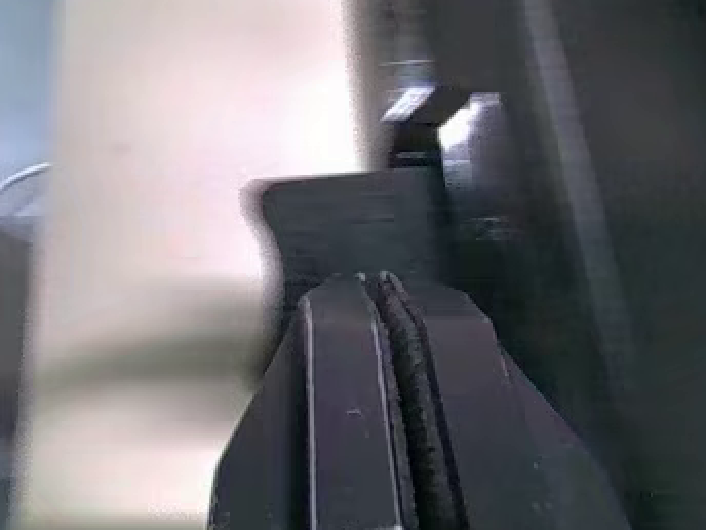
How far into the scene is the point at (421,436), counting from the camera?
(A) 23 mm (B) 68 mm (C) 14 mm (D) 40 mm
(B)
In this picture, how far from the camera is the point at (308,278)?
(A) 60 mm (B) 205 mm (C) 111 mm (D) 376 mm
(C)
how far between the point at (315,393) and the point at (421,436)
10 mm
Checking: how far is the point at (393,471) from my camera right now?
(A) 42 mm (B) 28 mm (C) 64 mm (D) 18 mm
(C)
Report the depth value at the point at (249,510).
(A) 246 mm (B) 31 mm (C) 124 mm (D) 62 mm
(D)
